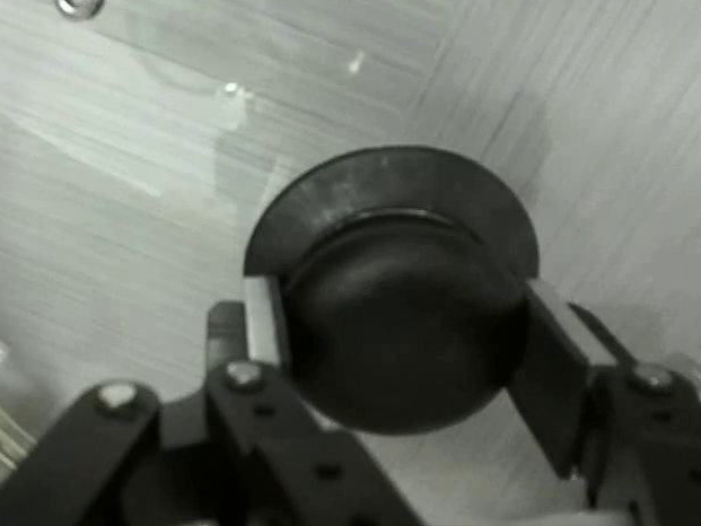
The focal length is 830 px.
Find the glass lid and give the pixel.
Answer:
[147, 134]

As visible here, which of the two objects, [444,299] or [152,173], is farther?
[152,173]

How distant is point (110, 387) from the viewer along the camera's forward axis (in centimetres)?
11.6

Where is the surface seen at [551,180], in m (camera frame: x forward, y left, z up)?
(0.223, -0.051, 0.022)

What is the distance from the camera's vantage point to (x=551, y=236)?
0.23 m

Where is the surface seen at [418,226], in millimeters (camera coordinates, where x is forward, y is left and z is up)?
(159, -12, 7)

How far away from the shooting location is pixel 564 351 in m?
0.15

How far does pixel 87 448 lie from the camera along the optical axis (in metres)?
0.10

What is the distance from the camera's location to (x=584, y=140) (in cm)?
21.7

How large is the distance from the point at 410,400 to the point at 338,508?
71 mm

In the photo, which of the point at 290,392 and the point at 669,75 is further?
the point at 669,75

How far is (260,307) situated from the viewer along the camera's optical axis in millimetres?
151

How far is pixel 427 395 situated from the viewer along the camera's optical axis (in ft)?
0.53

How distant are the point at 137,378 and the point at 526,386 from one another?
13.9cm

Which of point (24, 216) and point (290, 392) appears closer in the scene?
point (290, 392)

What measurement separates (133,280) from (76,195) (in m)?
0.03

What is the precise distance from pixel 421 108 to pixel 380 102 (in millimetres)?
10

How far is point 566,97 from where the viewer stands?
0.21 meters
